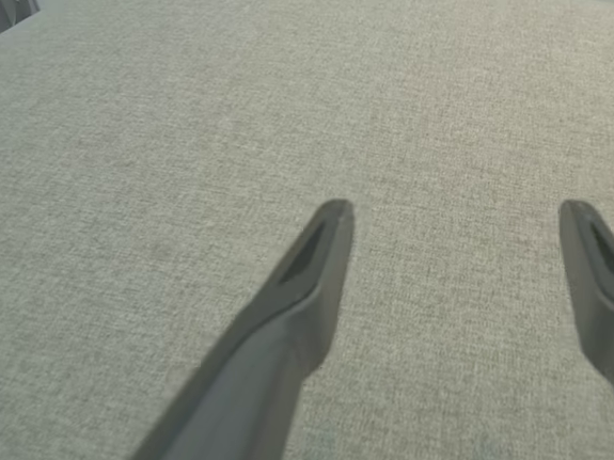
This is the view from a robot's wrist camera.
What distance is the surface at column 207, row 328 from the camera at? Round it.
Approximately 19 cm.

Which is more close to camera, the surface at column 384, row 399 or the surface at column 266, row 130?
The surface at column 384, row 399.

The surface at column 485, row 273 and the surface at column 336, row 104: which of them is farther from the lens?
The surface at column 336, row 104.

